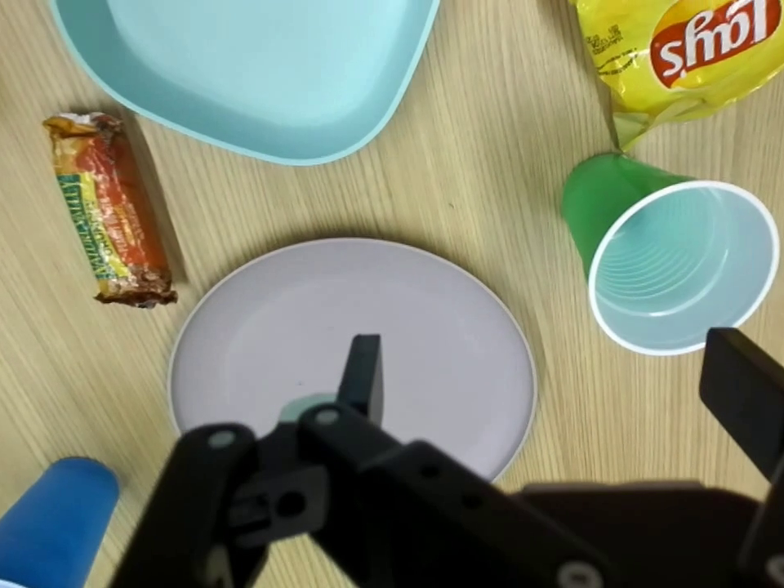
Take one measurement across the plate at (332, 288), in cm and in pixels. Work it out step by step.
Physical size ≈ 24.8 cm
Opposite edges: (187, 320), (534, 376)
Size in pixels = √((534 - 187)² + (376 - 320)²) = 351 px
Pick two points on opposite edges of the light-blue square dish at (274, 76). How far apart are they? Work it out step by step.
Physical size ≈ 16.2 cm
Opposite edges: (98, 82), (408, 82)
Size in pixels = 408 - 98 = 310 px
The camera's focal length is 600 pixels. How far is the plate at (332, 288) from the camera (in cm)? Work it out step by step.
Depth = focal length × physical size / size in pixels = 600 × 24.8 / 351 = 42.4 cm
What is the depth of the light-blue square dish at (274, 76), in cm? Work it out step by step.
Depth = focal length × physical size / size in pixels = 600 × 16.2 / 310 = 31.4 cm
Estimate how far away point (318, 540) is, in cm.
11.7
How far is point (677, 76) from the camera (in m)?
0.332
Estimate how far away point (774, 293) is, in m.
0.435
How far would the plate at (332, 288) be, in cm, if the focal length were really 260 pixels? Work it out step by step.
Depth = focal length × physical size / size in pixels = 260 × 24.8 / 351 = 18.4 cm
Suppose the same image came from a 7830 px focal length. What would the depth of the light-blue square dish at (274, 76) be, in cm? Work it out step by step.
Depth = focal length × physical size / size in pixels = 7830 × 16.2 / 310 = 409.2 cm
